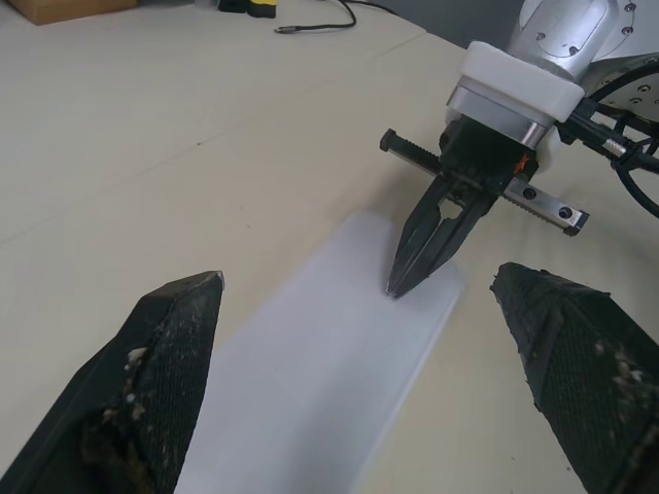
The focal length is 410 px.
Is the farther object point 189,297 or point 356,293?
point 356,293

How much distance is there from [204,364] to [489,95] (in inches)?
6.42

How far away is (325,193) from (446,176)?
0.120 meters

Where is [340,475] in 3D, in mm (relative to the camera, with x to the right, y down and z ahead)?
(5, 106, 187)

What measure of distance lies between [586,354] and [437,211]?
0.545 feet

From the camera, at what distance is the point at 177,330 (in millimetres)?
73

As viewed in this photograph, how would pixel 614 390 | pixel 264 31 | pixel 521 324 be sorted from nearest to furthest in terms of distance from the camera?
pixel 614 390
pixel 521 324
pixel 264 31

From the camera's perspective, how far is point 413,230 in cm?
22.8

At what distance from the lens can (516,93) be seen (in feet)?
0.556

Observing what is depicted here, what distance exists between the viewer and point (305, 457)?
0.189m

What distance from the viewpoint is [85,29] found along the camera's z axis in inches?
16.78

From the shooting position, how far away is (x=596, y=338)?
0.066 m

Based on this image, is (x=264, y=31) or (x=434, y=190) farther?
(x=264, y=31)

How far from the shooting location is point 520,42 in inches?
8.43

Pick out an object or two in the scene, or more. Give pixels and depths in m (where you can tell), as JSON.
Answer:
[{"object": "case", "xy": [330, 361], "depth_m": 0.227}, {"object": "table", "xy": [155, 155]}]

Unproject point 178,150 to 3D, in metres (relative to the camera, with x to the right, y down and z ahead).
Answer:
(-0.120, -0.078, 0.322)

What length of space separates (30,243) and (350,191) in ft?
0.721

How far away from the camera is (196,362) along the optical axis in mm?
81
